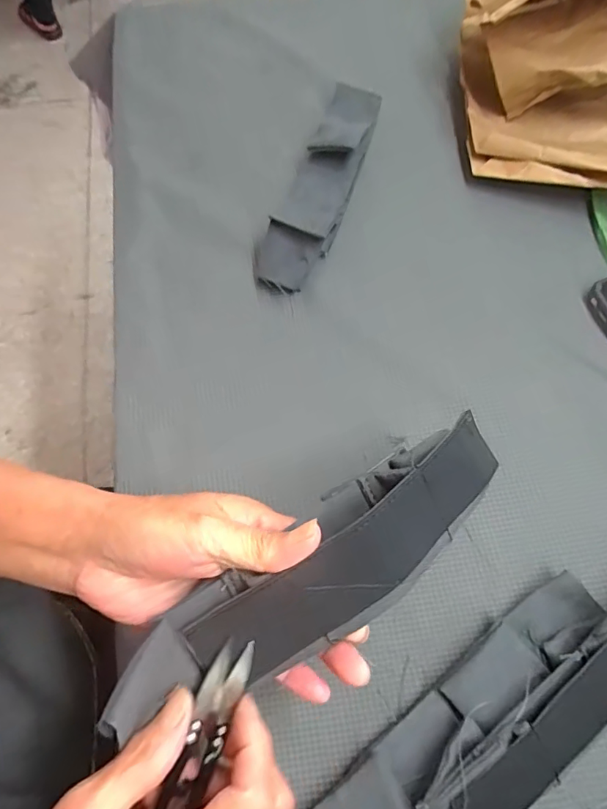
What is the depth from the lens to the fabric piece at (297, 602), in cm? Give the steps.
Edges: (99, 718), (498, 464)
True size parallel to the image plane ≈ 21.6 cm
Size in the image = √((498 − 99)² + (718 − 464)²) = 473 px
Focal length ≈ 500 px
Distance from the camera = focal length × true size / size in the image = 500 × 21.6 / 473 = 22.8 cm
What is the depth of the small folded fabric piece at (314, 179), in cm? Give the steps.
Edges: (370, 91), (271, 291)
True size parallel to the image plane ≈ 18.3 cm
Size in the image = √((370 − 271)² + (291 − 91)²) = 223 px
Distance from the camera = focal length × true size / size in the image = 500 × 18.3 / 223 = 41.0 cm
